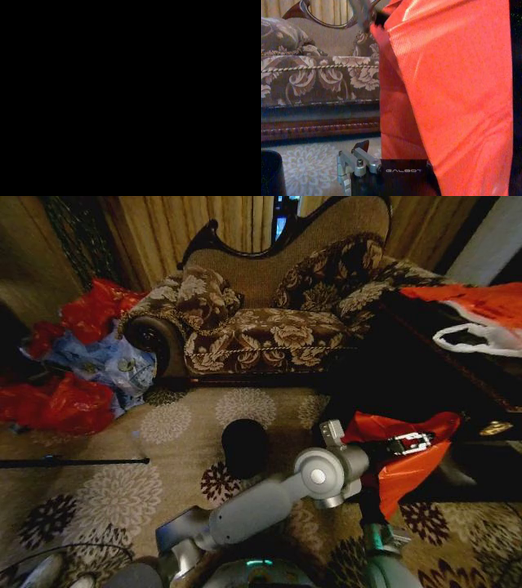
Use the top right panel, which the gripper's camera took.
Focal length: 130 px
1. Estimate the distance that separates the point at (345, 62) and the point at (368, 59). In inches, please. Digits only.
5.7
2. depth of the point at (328, 119)
In inches, please. Digits only.
35.9
3. Report the depth value at the point at (306, 154). In inches, please. Digits only.
34.1
